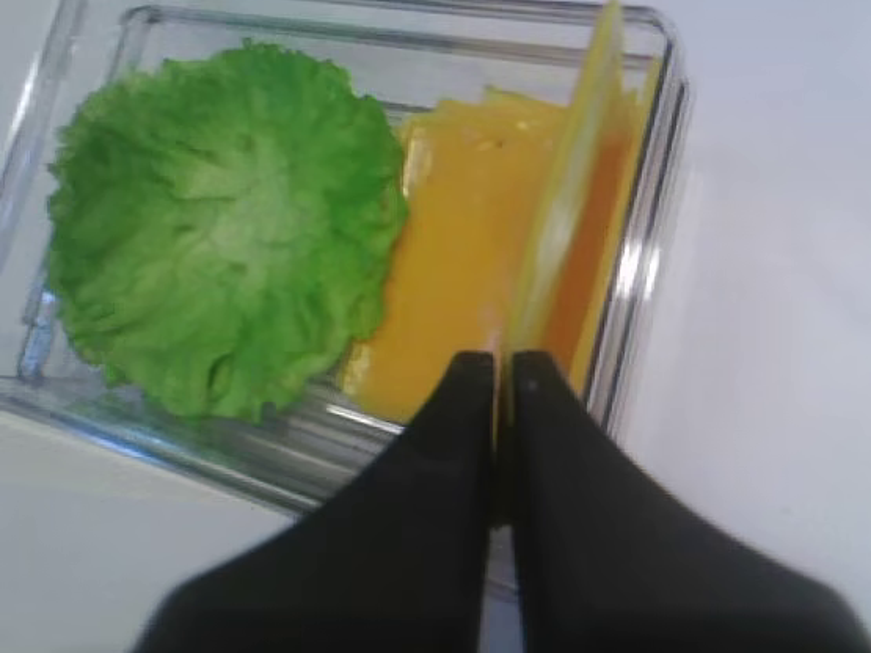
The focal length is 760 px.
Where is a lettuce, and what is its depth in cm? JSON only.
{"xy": [228, 212], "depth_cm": 24.9}
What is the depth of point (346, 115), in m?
0.23
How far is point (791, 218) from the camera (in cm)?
22.3
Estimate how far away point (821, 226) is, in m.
0.22
